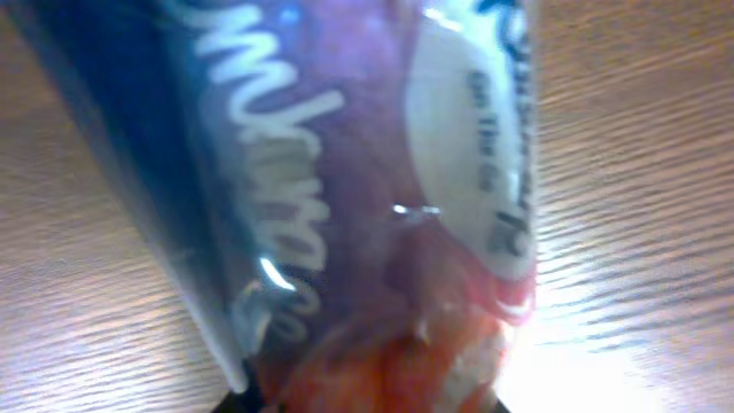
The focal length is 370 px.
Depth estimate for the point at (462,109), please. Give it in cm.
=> 10.6 cm
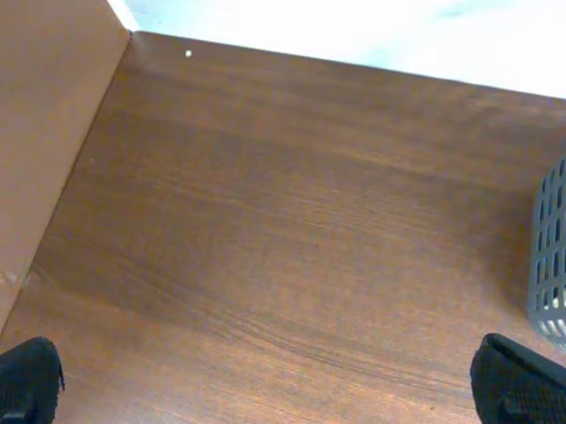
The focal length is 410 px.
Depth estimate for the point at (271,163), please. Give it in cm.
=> 57.1 cm
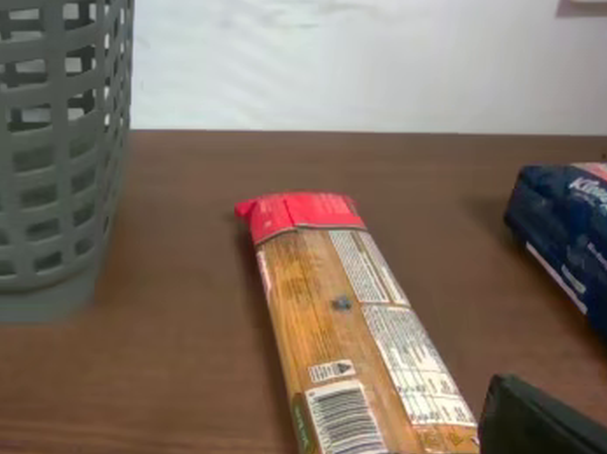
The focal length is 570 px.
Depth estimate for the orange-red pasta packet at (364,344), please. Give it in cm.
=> 31.1 cm
